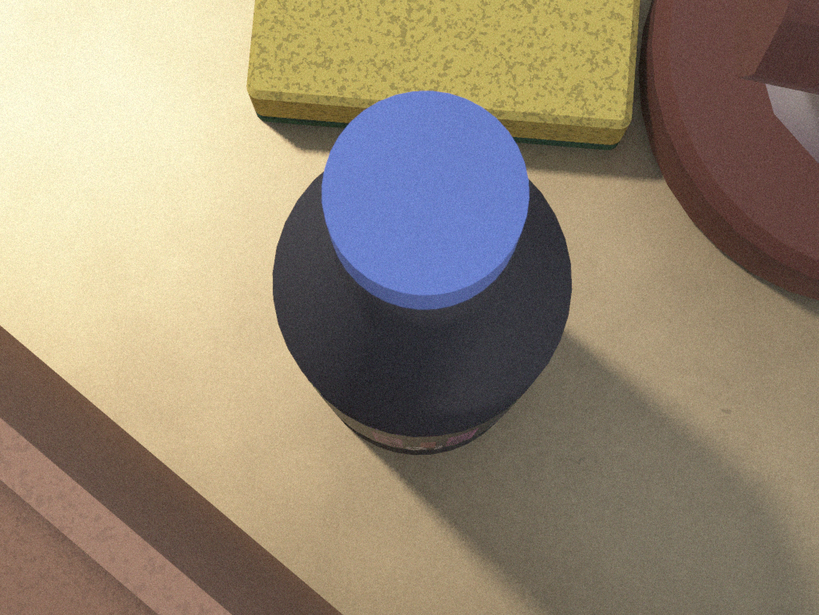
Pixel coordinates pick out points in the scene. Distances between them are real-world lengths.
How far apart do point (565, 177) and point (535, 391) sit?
0.062 meters

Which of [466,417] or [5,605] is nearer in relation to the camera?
[466,417]

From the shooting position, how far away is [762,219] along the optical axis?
437mm

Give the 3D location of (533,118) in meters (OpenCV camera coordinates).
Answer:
(0.034, -0.051, 0.448)

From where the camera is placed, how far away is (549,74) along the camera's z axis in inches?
17.64

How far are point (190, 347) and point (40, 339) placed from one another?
0.043 metres

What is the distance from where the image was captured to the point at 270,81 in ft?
1.470

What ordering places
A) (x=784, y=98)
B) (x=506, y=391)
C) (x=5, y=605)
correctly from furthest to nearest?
(x=5, y=605), (x=784, y=98), (x=506, y=391)

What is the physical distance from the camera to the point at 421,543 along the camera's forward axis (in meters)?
0.462

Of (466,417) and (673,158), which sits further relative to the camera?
(673,158)

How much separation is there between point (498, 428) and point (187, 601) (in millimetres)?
186

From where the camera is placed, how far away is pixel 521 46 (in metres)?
0.449

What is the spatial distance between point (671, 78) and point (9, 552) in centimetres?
22.2

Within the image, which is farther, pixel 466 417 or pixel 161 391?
pixel 161 391

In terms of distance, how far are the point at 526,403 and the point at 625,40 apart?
10.4cm

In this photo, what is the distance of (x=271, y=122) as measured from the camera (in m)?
0.476

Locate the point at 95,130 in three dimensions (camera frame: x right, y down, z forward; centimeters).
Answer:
(-9.0, -5.1, 47.7)

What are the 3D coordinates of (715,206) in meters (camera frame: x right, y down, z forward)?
(0.081, -0.027, 0.441)

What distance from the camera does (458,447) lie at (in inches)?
18.20

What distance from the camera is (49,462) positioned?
0.970 ft

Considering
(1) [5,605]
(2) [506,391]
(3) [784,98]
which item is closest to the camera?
(2) [506,391]

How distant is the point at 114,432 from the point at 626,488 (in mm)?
142

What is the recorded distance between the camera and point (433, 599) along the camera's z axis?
1.510ft
